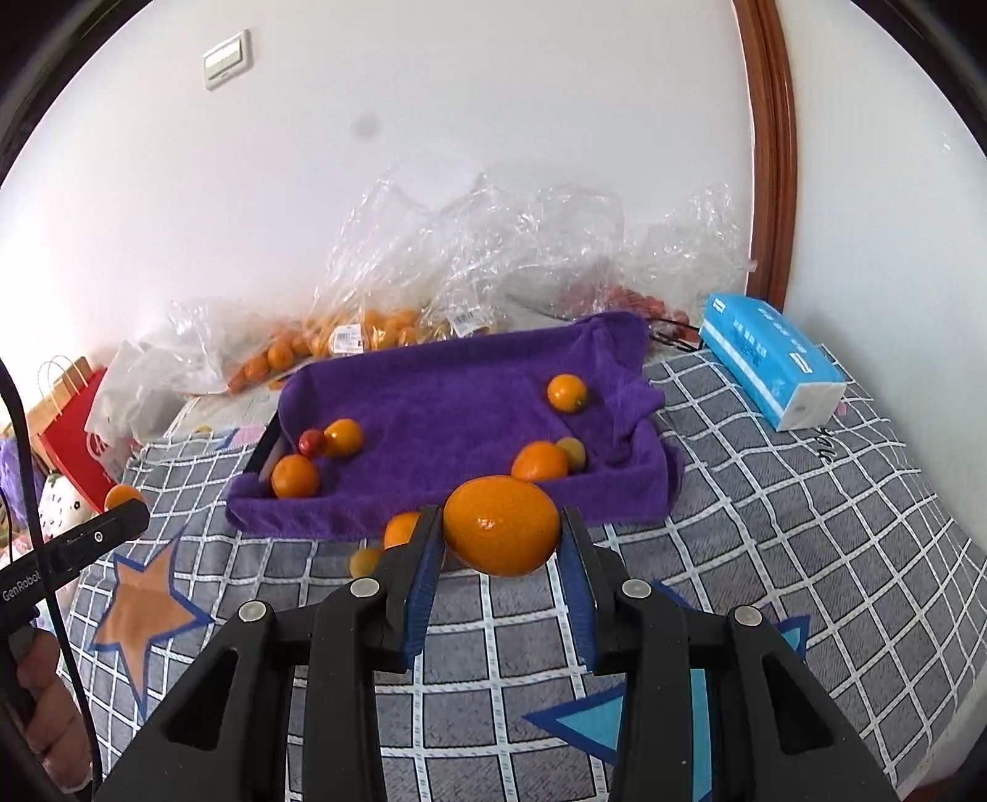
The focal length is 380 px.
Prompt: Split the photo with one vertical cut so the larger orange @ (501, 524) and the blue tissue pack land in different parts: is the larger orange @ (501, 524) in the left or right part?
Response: left

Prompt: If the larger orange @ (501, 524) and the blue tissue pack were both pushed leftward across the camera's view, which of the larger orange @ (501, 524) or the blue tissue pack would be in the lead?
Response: the larger orange

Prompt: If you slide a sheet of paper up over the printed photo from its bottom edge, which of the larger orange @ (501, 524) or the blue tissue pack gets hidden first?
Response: the larger orange

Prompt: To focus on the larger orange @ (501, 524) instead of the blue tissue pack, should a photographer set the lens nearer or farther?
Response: nearer

